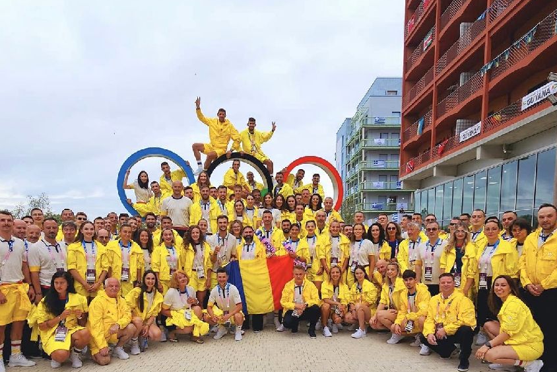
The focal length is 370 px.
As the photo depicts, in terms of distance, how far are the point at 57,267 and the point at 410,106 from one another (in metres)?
27.2

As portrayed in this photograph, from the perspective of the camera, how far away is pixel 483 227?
231 inches

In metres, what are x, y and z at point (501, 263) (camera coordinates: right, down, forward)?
(3.07, 1.08, 4.95)

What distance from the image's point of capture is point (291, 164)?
37.6 ft

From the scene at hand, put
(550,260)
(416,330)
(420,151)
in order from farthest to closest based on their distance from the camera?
(420,151) → (416,330) → (550,260)

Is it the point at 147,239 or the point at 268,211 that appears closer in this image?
the point at 147,239

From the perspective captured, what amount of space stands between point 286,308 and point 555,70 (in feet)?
50.0

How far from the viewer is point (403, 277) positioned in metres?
5.71

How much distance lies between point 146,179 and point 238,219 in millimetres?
3222

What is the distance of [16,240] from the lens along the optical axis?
510cm

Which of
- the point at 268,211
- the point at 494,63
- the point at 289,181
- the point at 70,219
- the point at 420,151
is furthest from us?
the point at 420,151

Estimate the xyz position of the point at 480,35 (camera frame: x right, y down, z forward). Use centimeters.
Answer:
(1028, -764, 1874)

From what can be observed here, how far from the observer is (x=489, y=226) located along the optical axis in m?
5.32

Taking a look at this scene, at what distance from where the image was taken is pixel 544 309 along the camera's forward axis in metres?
4.48

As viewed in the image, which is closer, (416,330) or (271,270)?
(416,330)

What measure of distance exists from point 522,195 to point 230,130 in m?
13.3

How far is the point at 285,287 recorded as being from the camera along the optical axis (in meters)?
6.68

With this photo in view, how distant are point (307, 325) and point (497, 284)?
3596 millimetres

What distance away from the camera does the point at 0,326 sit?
16.0 ft

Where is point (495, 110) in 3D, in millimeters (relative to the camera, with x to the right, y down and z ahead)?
(11228, -3900, 18895)

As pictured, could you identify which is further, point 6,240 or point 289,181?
point 289,181

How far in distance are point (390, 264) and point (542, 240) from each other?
2.25 m

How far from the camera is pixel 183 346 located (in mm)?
5776
